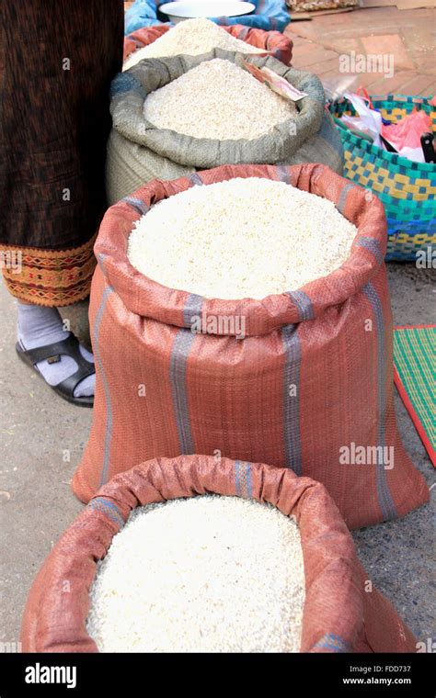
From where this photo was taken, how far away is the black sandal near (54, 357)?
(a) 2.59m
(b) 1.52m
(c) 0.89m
(a)
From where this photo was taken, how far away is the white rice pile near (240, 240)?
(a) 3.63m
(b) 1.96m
(b)
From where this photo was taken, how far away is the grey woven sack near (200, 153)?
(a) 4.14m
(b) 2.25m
(b)
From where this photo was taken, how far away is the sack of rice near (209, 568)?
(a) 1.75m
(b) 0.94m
(a)
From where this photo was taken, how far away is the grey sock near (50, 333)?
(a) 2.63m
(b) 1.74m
(a)
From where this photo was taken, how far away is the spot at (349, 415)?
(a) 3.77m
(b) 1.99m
(b)
